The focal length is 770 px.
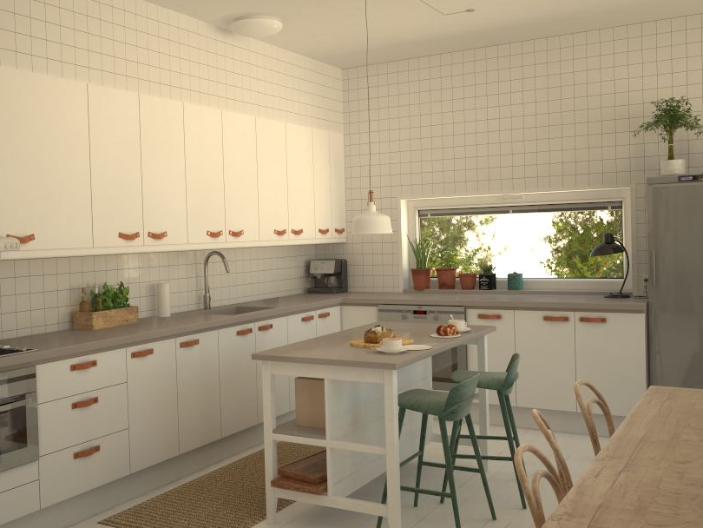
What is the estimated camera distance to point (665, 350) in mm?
5160

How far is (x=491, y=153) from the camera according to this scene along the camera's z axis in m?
6.17

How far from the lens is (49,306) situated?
4.37m

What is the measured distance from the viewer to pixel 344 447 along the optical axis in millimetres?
3656

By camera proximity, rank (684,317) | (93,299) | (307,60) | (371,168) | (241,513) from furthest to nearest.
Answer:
(371,168) → (307,60) → (684,317) → (93,299) → (241,513)

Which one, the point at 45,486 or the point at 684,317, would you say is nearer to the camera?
the point at 45,486

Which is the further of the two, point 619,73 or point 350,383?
point 619,73

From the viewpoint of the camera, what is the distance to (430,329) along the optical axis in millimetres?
4605

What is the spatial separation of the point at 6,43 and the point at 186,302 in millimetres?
2234

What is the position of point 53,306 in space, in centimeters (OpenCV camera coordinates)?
(-173, 24, 440)

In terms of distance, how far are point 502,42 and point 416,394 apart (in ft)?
11.0

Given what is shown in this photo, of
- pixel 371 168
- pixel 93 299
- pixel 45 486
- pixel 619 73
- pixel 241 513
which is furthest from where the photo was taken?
pixel 371 168

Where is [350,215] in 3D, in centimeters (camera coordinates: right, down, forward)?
(-1, -43, 681)

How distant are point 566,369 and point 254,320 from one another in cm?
218

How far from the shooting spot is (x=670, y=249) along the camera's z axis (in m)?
5.11

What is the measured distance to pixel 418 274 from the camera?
6483mm

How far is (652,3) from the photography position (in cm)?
514

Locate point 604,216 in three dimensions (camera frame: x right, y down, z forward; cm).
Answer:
(193, -36, 597)

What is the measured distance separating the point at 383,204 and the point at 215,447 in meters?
2.68

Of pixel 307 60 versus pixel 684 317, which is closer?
pixel 684 317

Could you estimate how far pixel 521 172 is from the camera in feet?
19.9

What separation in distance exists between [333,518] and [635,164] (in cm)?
341

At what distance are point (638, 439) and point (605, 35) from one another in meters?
4.01
